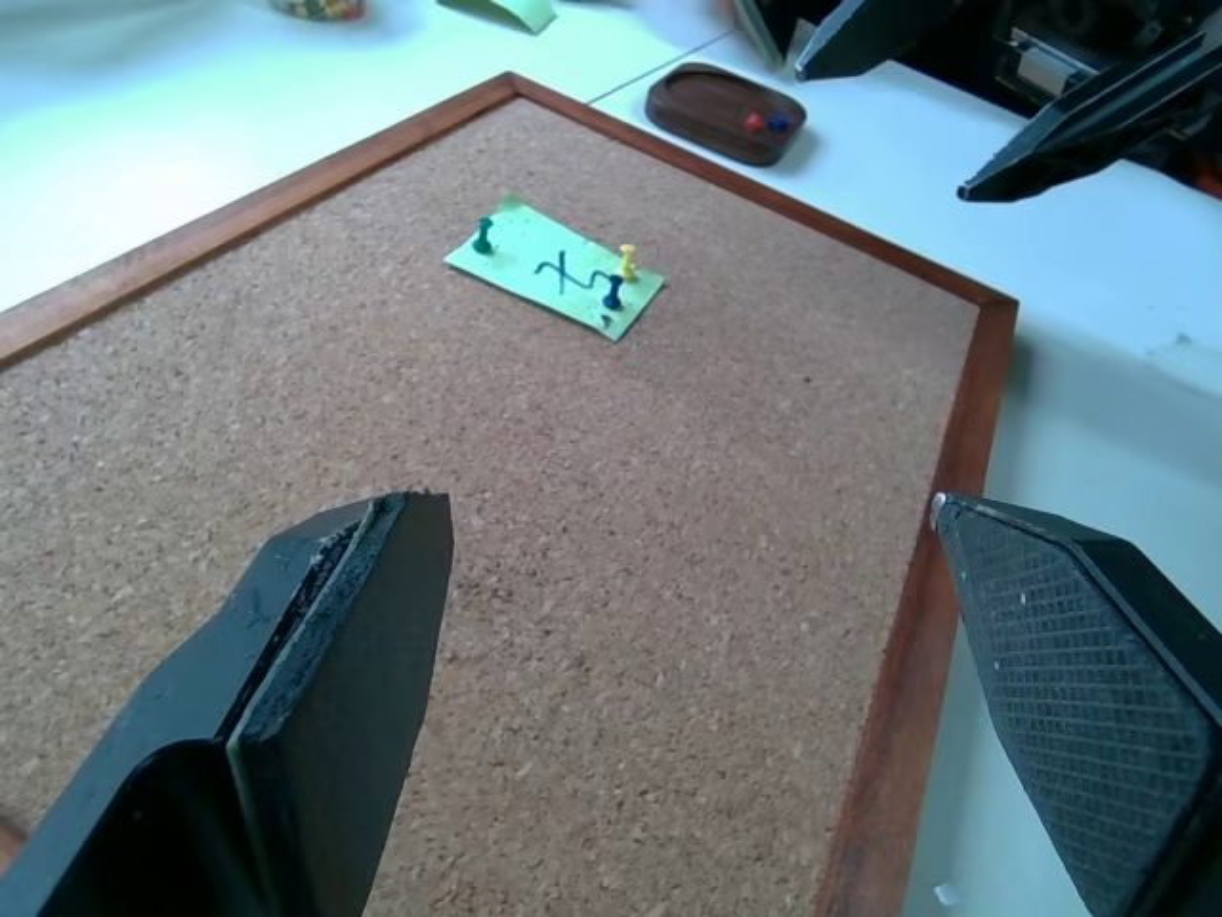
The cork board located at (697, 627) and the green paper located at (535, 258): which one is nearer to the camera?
the cork board
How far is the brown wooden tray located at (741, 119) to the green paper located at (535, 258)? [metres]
approx. 0.188m
